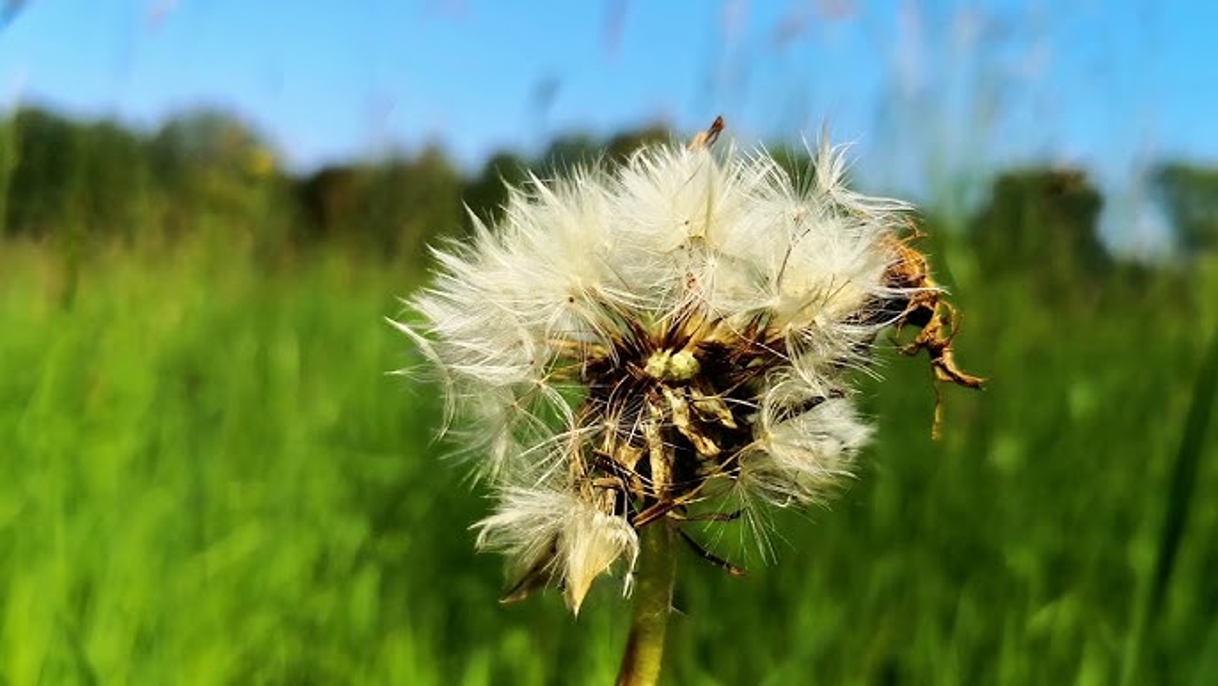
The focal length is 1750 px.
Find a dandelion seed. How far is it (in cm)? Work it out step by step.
Pixel: (670, 350)
Opposite edges: (478, 436), (904, 239)
Apparent size = sqrt((904 - 478)^2 + (436 - 239)^2) = 469 px
Real size ≈ 3.7 cm
Distance from the camera = focal length * real size / apparent size = 1750 * 3.7 / 469 = 13.8 cm
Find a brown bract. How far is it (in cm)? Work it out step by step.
Pixel: (927, 319)
Opposite edges: (901, 239), (938, 436)
Apparent size = sqrt((938 - 901)^2 + (436 - 239)^2) = 200 px
Real size ≈ 1.6 cm
Distance from the camera = focal length * real size / apparent size = 1750 * 1.6 / 200 = 14.0 cm
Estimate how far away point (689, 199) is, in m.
0.15
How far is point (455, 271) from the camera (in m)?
0.15
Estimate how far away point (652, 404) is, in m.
0.13
